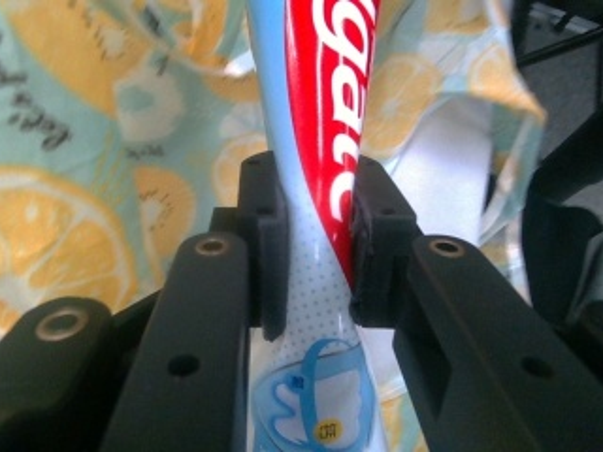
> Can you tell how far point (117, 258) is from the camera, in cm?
17.9 centimetres.
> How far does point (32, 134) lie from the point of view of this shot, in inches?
7.2 inches.
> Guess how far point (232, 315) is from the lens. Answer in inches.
2.5 inches.
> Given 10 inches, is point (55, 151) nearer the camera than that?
Yes.
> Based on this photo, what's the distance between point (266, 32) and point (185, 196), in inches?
4.7 inches.
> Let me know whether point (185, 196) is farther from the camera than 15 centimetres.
Yes.
